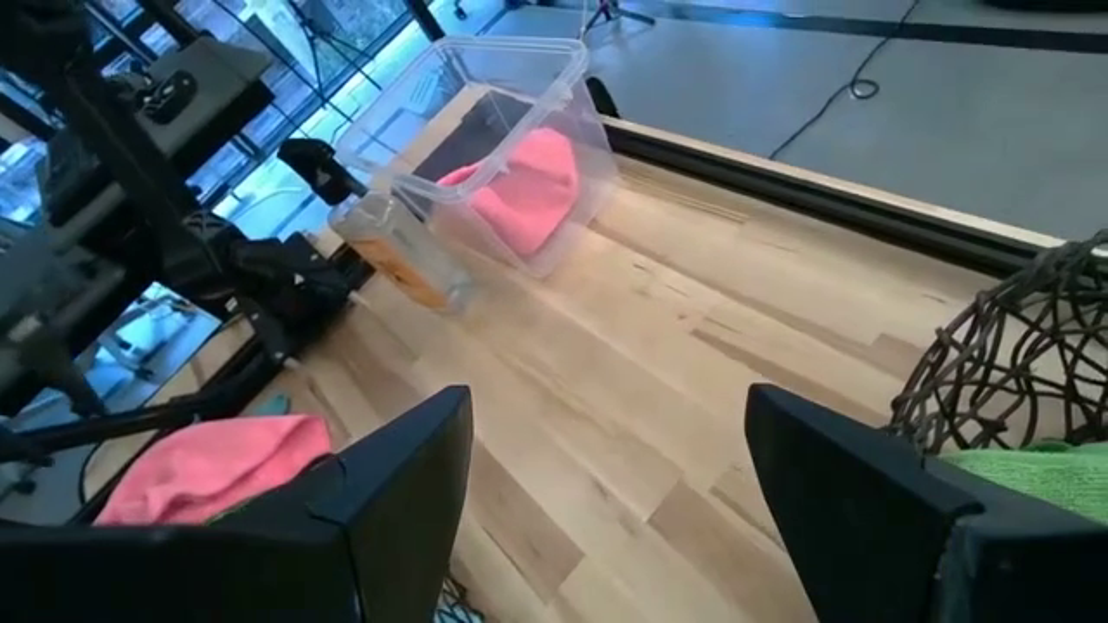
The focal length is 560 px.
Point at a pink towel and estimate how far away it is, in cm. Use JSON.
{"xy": [525, 201], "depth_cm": 52.2}
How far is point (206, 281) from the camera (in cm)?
58.1
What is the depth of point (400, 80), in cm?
61.7
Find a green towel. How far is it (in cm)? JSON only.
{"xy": [1056, 469], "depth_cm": 22.7}
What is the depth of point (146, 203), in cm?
55.6
